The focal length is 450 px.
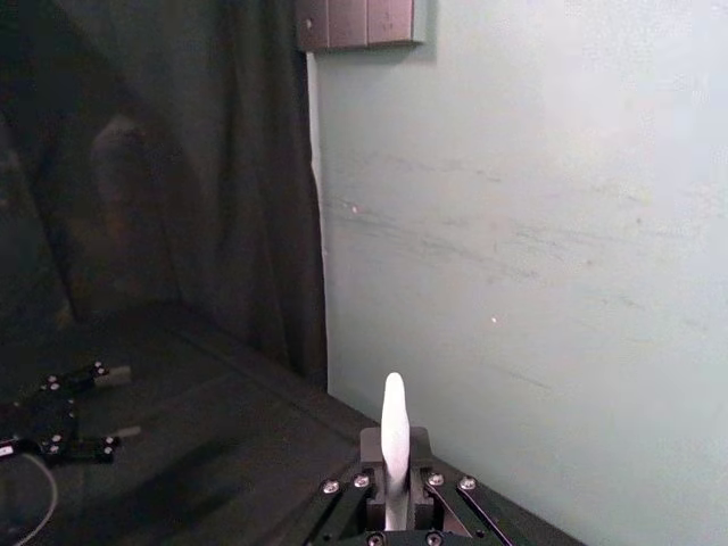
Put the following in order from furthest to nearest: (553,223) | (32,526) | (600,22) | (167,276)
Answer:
(167,276)
(553,223)
(600,22)
(32,526)

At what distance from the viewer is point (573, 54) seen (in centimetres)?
58.8

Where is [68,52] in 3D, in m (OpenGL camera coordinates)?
(-0.476, 0.357, -0.717)

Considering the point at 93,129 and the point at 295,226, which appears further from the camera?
the point at 295,226

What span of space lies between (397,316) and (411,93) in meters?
0.430

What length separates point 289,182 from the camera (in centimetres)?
92.7

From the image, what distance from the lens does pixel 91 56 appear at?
28.96 inches

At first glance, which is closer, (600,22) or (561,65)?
(600,22)

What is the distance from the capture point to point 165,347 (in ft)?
2.511

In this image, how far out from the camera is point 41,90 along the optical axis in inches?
27.87

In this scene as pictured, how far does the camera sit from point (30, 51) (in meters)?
0.687

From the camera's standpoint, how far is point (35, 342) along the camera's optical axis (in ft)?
2.564

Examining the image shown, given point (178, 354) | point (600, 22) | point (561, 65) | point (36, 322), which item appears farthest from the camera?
point (36, 322)

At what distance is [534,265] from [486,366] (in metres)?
0.219

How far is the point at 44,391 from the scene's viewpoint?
0.437m

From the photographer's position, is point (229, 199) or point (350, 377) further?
point (350, 377)

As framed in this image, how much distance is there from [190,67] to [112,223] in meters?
0.323

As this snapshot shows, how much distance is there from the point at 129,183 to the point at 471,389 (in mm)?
752

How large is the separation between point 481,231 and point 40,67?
75.2cm

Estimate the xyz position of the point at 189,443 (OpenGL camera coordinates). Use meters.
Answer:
(-0.216, -0.210, -0.552)

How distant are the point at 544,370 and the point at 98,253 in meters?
0.829

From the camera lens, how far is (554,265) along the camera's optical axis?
0.684m

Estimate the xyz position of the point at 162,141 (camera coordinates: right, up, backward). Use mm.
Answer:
(-376, 247, -832)
